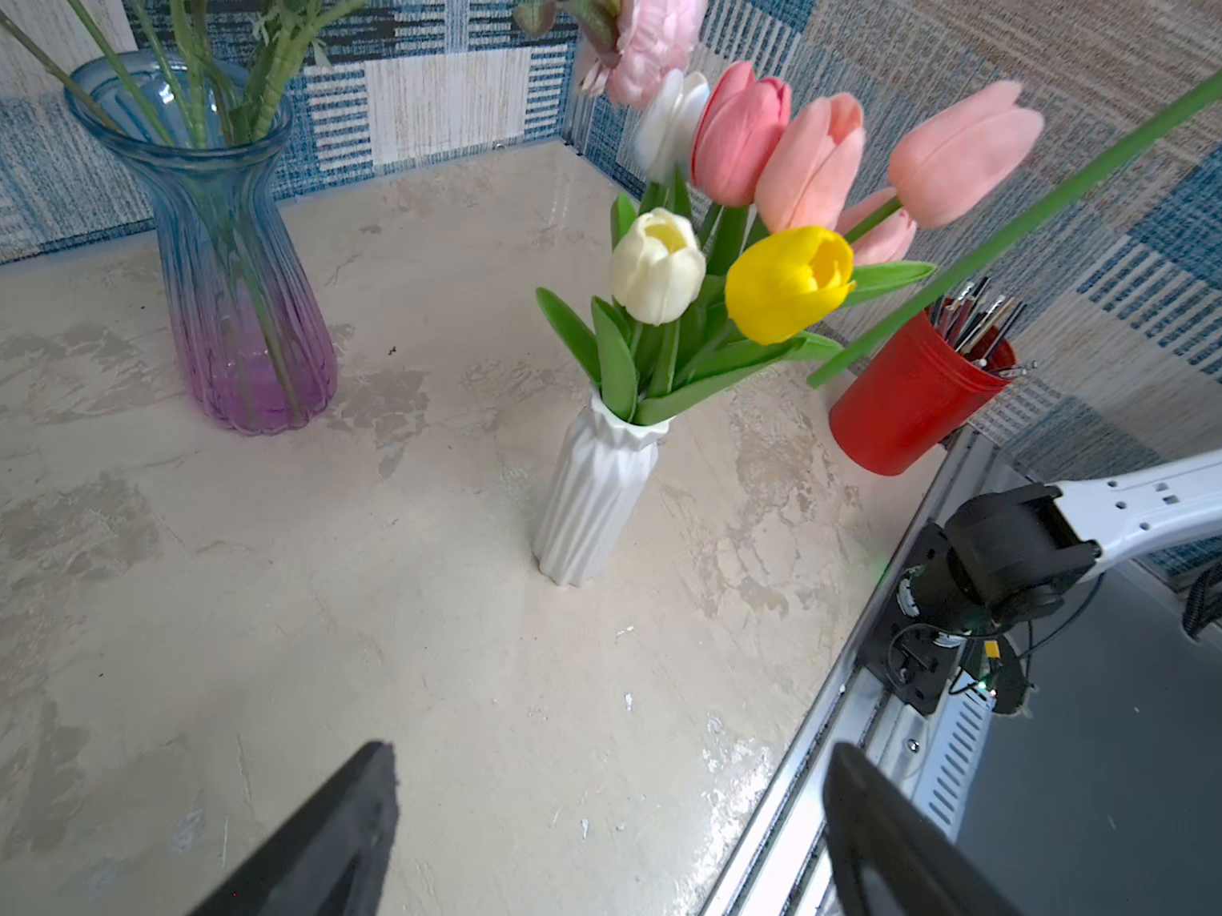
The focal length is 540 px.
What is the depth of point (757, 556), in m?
0.50
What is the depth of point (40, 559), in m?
0.34
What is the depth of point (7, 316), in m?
0.43
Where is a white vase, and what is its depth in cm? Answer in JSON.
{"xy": [610, 451], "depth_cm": 31.2}
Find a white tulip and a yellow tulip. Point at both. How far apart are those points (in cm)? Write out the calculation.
White tulip: at (658, 258), depth ≈ 18.6 cm
Yellow tulip: at (792, 275), depth ≈ 17.5 cm
Offset across the image ≈ 4.4 cm
Depth offset = 18.6 - 17.5 = 1.1 cm
Distance = sqrt(offset across the image^2 + depth offset^2) = sqrt(4.4^2 + 1.1^2) = 4.5 cm
